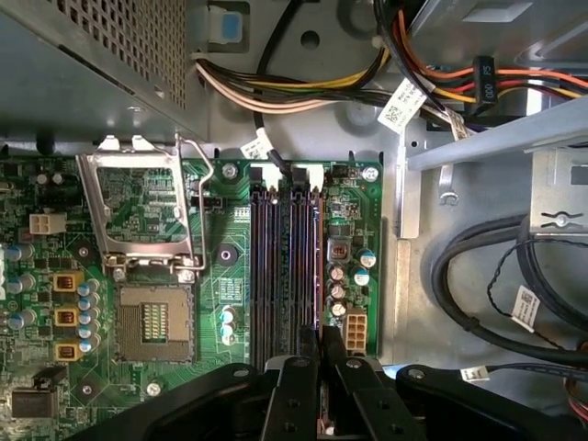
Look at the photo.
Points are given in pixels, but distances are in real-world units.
The spot at (237,143) and the spot at (440,212) are 5 in apart.
Of the pair the spot at (440,212) and the spot at (97,132), the one farther out is the spot at (440,212).
Measured in 3D, the distance from the spot at (192,53) to the spot at (209,172) is 2 in.
The camera is separated from the spot at (209,172) by 7 in.
The range from the camera to the spot at (237,143) is 8 in.
Between the spot at (449,337) and the spot at (192,53), the greater distance from the camera belongs to the spot at (449,337).
